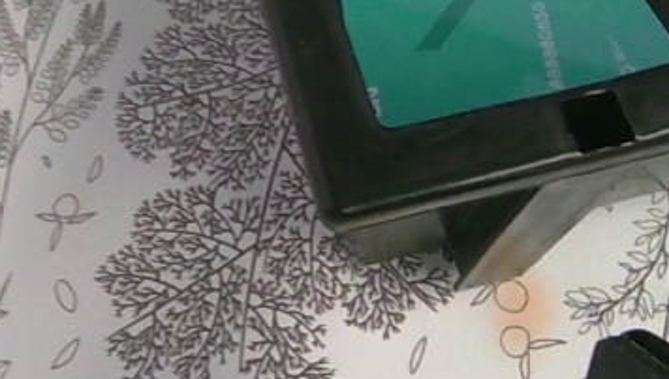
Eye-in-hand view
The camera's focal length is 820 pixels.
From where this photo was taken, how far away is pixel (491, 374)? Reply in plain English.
Pixel (491, 374) lies at roughly 6.8 in from the camera.
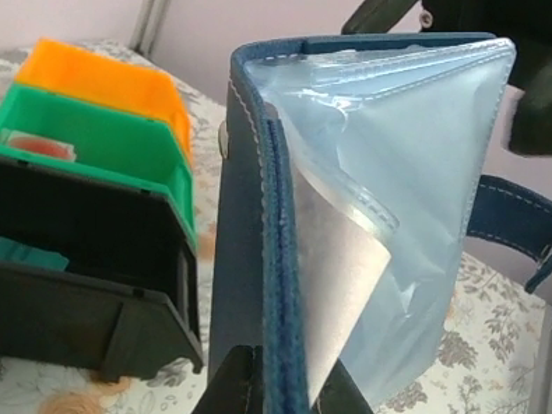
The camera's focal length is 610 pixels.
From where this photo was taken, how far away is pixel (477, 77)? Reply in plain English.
Pixel (477, 77) lies at roughly 4.6 in from the camera.
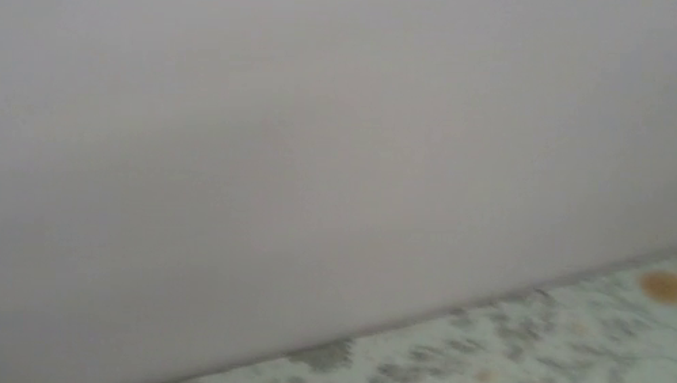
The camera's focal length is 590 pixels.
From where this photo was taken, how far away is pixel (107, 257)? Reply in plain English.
Pixel (107, 257) lies at roughly 15.8 in from the camera.
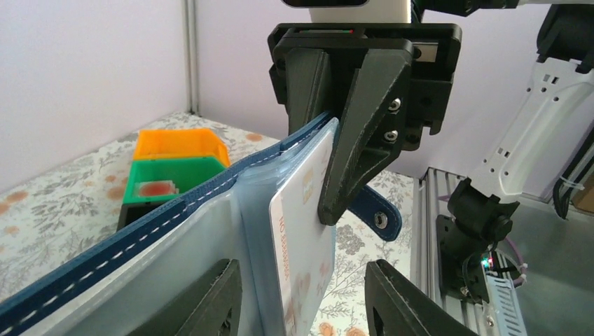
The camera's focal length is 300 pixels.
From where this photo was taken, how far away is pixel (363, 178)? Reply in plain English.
Pixel (363, 178) lies at roughly 5.8 in from the camera.
